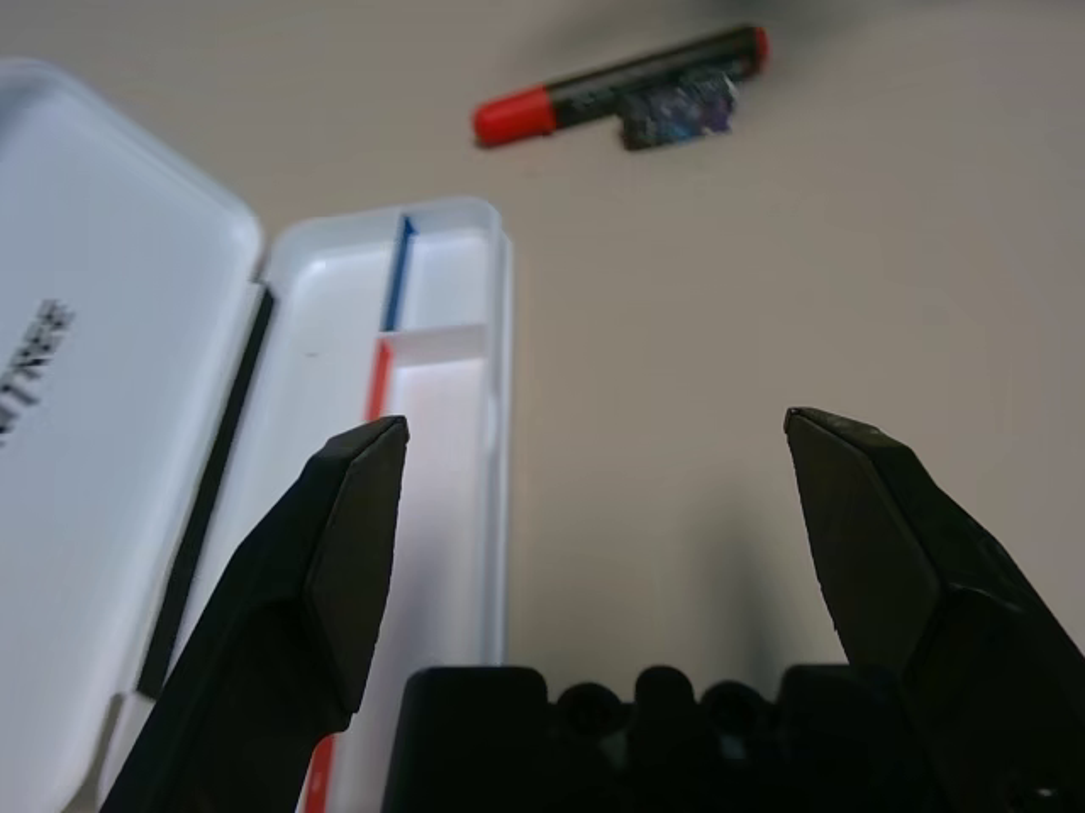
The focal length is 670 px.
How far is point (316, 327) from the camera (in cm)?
23.0
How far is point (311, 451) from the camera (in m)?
0.20
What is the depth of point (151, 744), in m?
0.06
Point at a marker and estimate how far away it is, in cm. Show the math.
Position in the image: (567, 102)
Opposite edges: (474, 131), (767, 45)
Apparent size = √((767 − 474)² + (131 − 45)²) = 305 px
Actual size ≈ 12.4 cm
Depth = focal length × actual size / apparent size = 670 × 12.4 / 305 = 27.2 cm
